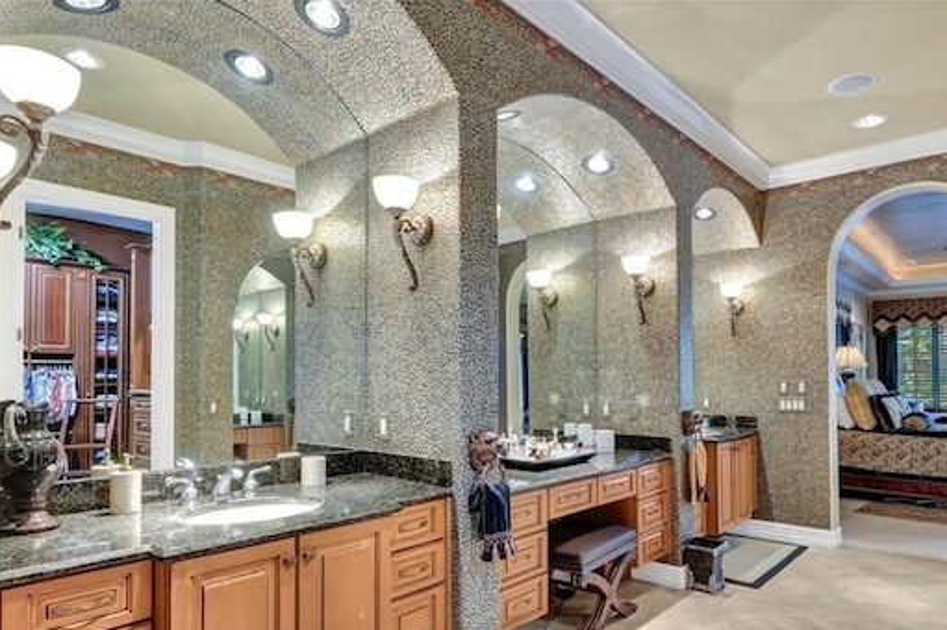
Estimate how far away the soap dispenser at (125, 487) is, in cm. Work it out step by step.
Edge pixels: (126, 452), (125, 515)
Physical size ≈ 21.9 cm
Size in the image = √((126 - 125)² + (515 - 452)²) = 63 px
Focal length ≈ 580 px
Distance from the camera = focal length × physical size / size in the image = 580 × 21.9 / 63 = 201.6 cm
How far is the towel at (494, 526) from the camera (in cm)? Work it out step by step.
Edge pixels: (486, 480), (492, 562)
Physical size ≈ 34.4 cm
Size in the image = √((492 - 486)² + (562 - 480)²) = 82 px
Distance from the camera = focal length × physical size / size in the image = 580 × 34.4 / 82 = 243.3 cm
